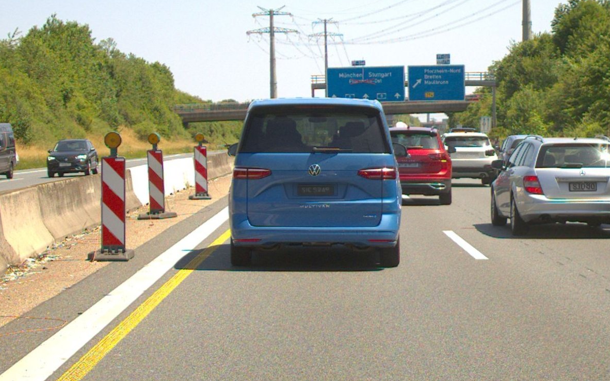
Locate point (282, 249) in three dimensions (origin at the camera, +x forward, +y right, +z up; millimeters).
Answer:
(19439, -248, -649)

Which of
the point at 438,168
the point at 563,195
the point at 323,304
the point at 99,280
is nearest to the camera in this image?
the point at 323,304

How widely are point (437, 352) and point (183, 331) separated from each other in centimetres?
213

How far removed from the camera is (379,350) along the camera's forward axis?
12182mm

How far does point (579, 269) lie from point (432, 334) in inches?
262

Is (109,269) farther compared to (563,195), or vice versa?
(563,195)

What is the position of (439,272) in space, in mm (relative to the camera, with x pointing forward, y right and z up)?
(18957, 1442, -876)

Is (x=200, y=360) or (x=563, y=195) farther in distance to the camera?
(x=563, y=195)

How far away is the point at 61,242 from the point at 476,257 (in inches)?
212

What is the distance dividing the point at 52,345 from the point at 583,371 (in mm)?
3778

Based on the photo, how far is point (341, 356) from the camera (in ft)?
39.3

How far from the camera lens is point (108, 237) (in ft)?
83.2

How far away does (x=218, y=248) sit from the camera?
22.6 m

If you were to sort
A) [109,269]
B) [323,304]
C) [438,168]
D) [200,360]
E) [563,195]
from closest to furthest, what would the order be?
[200,360]
[323,304]
[109,269]
[563,195]
[438,168]

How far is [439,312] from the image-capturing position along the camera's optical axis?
49.7 feet

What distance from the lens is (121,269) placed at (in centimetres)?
1918

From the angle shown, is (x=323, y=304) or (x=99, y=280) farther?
(x=99, y=280)

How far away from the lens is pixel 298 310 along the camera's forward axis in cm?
1493

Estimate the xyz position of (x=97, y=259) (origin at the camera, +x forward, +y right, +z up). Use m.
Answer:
(20.91, -2.44, -0.80)

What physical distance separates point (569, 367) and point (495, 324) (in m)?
2.37

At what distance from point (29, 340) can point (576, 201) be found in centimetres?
1306

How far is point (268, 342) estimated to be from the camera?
12.8 metres

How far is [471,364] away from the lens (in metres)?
11.4
